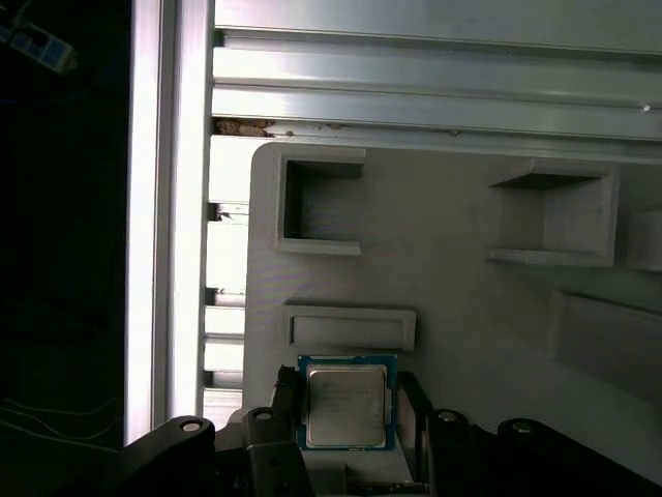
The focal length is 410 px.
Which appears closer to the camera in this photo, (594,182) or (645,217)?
(594,182)

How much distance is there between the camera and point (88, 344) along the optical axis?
1044 millimetres

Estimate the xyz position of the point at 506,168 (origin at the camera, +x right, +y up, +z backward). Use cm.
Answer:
(8.1, 4.0, -18.6)

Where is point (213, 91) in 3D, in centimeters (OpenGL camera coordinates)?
(-5.4, 7.7, -19.0)

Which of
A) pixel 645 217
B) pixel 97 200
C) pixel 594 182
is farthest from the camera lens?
pixel 97 200

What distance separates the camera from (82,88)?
1000 mm

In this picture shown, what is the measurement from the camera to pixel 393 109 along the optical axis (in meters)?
0.192

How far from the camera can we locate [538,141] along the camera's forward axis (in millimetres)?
194

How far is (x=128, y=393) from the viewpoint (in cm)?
19.5

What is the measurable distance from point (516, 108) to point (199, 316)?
7.09 inches

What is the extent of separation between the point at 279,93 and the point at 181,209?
0.071 metres

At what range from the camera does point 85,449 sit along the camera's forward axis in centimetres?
106.5

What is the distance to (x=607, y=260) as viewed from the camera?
14.9 cm

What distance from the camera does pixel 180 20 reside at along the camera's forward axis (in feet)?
0.617

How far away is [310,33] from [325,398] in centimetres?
16.0

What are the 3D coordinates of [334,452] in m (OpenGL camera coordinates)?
(0.003, -0.093, -0.193)

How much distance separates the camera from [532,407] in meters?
0.193

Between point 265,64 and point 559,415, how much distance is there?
216 mm

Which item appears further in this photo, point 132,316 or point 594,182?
point 132,316

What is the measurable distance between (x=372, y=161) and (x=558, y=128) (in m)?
0.091

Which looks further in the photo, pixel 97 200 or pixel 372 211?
pixel 97 200

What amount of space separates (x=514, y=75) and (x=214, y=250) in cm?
16.4

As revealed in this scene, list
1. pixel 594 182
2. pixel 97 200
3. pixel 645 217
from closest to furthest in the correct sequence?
1. pixel 594 182
2. pixel 645 217
3. pixel 97 200
